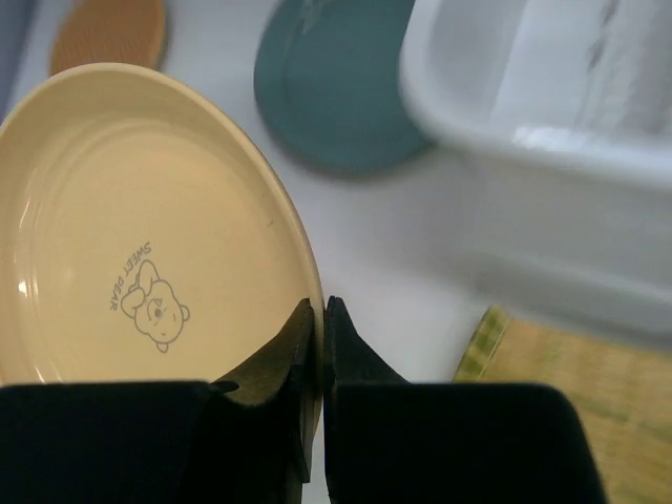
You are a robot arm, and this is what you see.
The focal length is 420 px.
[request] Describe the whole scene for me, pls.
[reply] The gripper's two black fingers are pinching the edge of a cream plate printed with a small upside-down cartoon animal. Behind it on a white surface are a blurry dark teal round item and a brown rounded object. A white container sits at the upper right, with a yellowish woven mat below it.
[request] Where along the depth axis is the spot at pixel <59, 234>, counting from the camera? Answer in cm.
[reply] 20.4cm
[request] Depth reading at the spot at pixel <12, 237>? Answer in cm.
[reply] 20.9cm
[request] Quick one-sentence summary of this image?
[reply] A dark gripper holds a cream plate with a small cartoon print by its rim, above a white surface with a white container, a dark teal round item and a woven mat.
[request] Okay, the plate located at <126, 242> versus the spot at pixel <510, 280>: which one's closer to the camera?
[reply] The plate located at <126, 242>
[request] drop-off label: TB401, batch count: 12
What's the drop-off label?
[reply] TB401
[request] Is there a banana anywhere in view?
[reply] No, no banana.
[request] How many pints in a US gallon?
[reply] 8 pints
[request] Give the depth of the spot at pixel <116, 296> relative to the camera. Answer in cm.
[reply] 19.5cm
